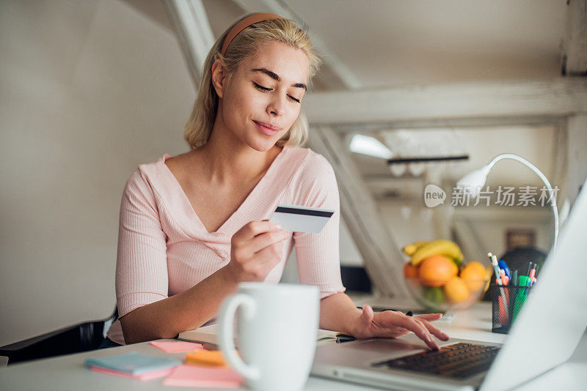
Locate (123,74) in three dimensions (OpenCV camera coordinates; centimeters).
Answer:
(-91, -65, 273)

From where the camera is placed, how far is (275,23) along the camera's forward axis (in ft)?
4.14

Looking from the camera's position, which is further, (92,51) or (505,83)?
(92,51)

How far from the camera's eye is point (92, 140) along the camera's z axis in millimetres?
2553

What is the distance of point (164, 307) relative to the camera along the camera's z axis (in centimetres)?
97

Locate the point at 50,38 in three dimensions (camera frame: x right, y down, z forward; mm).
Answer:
(-1109, -720, 2322)

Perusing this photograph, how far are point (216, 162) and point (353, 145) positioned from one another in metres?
3.21

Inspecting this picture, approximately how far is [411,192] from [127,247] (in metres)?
6.29

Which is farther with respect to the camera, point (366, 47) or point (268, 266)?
point (366, 47)

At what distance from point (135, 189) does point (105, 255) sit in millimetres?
1600

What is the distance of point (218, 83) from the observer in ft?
4.44

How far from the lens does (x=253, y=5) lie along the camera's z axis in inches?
97.3

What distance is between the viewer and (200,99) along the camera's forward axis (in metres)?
1.44

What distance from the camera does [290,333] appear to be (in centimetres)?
52

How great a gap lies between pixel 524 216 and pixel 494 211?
2.12 ft

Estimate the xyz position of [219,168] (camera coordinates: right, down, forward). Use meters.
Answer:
(-0.20, -0.07, 1.34)

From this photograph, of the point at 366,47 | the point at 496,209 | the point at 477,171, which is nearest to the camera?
the point at 477,171

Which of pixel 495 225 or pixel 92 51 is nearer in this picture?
pixel 92 51

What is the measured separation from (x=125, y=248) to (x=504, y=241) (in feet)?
23.4

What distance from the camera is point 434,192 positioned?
2.06m

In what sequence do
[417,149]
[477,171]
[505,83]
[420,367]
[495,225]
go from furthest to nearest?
[495,225]
[417,149]
[505,83]
[477,171]
[420,367]

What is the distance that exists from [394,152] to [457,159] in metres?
0.51

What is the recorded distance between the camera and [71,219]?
8.11ft
